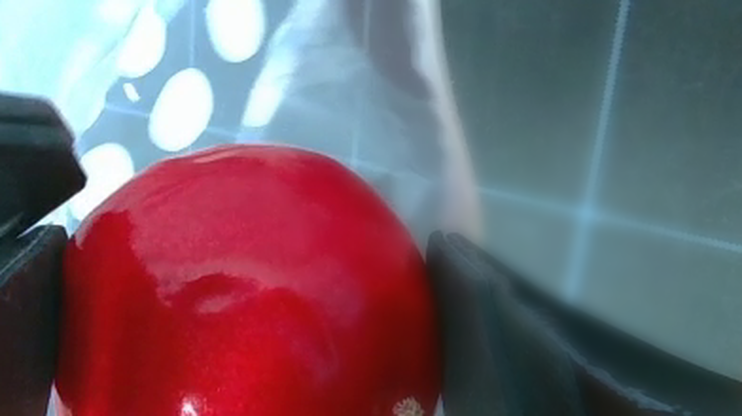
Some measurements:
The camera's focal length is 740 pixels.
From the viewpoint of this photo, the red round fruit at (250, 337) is 11 centimeters away.
